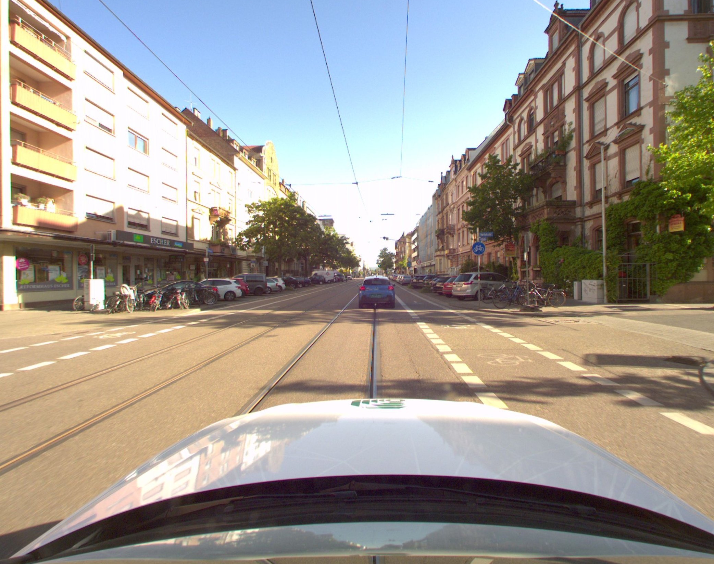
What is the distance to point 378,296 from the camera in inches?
577

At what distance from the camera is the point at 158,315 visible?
14345 millimetres

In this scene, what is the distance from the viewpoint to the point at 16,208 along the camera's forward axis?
16.3 meters

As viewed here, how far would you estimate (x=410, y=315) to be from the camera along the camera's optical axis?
12.3 m

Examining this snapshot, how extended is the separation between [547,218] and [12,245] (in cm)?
2811

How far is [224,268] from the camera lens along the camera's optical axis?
1522 inches

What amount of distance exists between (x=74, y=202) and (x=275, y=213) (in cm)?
1478

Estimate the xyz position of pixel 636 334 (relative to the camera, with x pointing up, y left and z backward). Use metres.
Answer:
(-1.25, -6.78, -7.73)

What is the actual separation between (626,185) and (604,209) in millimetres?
3566

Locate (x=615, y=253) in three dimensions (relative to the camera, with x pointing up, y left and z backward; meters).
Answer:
(1.24, -11.36, -13.93)

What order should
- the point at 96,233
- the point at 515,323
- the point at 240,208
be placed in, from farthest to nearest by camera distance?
1. the point at 240,208
2. the point at 96,233
3. the point at 515,323

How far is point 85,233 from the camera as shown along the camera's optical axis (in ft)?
66.2

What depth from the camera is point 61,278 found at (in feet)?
61.5

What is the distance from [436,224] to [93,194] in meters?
61.7

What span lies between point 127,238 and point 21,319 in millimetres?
8327

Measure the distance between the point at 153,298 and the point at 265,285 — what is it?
1227 cm

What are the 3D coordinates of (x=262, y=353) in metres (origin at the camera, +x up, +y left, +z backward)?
(-1.41, 1.87, -6.79)

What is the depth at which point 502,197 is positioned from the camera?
2300cm

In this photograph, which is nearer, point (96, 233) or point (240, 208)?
point (96, 233)

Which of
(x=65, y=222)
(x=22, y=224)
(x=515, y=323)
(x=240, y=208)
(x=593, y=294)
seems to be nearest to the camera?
(x=515, y=323)

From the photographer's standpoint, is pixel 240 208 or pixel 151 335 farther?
pixel 240 208

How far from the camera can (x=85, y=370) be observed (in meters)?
5.88

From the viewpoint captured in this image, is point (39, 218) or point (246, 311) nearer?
point (246, 311)
